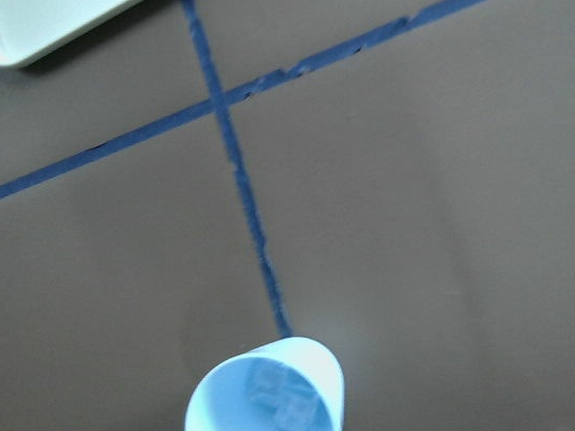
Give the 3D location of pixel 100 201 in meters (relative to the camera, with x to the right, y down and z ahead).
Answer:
(-0.133, -0.010, 0.351)

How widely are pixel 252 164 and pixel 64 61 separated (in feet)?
0.539

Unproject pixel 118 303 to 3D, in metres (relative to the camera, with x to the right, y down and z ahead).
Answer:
(-0.119, 0.062, 0.346)

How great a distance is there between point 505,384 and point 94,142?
0.313 m

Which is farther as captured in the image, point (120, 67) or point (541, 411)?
point (120, 67)

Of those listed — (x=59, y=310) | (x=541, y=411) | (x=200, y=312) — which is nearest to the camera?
(x=541, y=411)

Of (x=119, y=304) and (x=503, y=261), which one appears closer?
(x=503, y=261)

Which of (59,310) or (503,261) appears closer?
(503,261)

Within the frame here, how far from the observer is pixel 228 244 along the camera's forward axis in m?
0.326

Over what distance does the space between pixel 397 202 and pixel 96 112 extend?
0.723ft

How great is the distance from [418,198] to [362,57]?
0.095 meters

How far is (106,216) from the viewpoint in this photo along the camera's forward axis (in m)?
0.349

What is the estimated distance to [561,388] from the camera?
275 millimetres

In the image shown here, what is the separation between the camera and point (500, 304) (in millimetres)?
284

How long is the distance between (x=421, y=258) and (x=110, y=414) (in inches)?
9.49

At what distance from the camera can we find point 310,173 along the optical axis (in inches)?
12.35

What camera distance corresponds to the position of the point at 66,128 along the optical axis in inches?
14.12

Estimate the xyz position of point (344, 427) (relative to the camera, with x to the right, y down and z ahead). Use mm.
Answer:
(36, 133, 305)

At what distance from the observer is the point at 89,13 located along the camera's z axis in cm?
34.5

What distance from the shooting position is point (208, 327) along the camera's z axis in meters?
0.329

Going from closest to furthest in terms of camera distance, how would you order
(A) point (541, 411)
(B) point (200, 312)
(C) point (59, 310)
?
(A) point (541, 411) → (B) point (200, 312) → (C) point (59, 310)

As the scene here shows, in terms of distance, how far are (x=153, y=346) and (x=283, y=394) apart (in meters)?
0.098

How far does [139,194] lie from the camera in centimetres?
34.3
